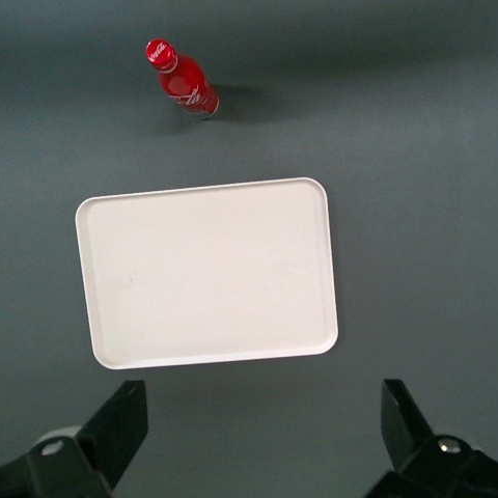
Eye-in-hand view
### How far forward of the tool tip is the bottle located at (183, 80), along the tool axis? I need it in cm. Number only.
32.8

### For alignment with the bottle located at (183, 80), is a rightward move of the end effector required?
nope

